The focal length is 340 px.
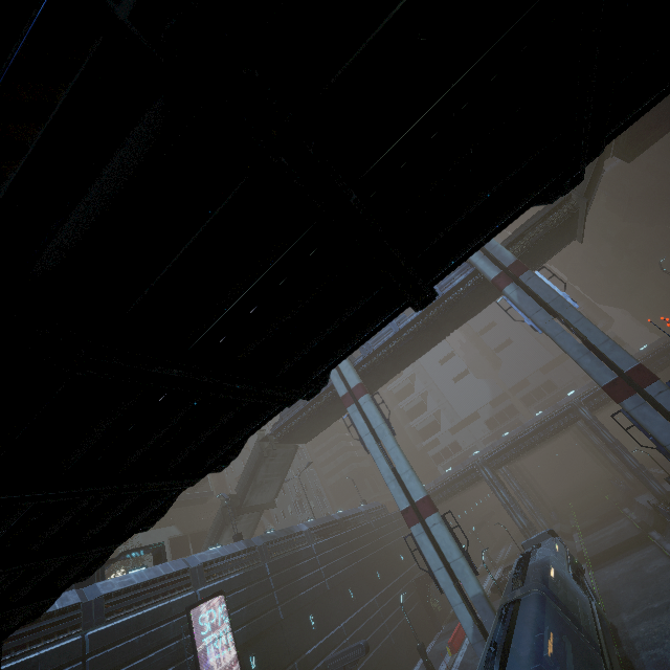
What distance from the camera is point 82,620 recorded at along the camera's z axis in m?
16.0

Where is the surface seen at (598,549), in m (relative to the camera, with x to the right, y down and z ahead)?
(28.49, 23.17, 36.25)

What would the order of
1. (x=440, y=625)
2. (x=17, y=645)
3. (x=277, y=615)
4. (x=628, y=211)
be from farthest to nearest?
(x=628, y=211) > (x=440, y=625) > (x=277, y=615) > (x=17, y=645)

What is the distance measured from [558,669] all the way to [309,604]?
67.3 feet

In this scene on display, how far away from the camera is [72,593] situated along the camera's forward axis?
16.8m

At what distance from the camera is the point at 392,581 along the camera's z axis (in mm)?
35938

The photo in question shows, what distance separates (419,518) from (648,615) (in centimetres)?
1503

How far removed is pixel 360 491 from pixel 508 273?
66.0 meters

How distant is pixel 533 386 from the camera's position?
3059 inches

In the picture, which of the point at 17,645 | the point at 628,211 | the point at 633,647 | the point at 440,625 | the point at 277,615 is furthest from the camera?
the point at 628,211

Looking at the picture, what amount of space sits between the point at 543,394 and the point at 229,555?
76.2 m

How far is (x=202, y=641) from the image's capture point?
61.7 ft

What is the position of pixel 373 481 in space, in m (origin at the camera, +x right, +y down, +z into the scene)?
(9.00, 34.38, 78.88)

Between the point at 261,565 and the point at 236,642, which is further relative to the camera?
the point at 261,565

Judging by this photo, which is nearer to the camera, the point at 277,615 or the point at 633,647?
the point at 633,647

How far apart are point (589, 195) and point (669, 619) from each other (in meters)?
27.5

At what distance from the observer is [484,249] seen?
23734mm

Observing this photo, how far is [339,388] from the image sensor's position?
27.0m

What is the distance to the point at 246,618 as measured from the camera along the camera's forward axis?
2145 centimetres

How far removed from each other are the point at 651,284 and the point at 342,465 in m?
72.0

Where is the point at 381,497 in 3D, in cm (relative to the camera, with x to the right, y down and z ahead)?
(1035, 3617, 7444)

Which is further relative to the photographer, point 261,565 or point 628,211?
point 628,211

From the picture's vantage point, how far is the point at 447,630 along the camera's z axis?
34219 mm
